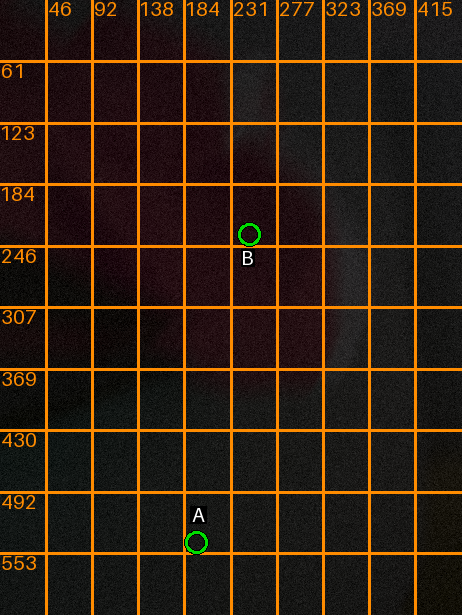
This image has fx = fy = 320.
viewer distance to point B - 13 cm
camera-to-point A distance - 15 cm
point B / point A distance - 15 cm
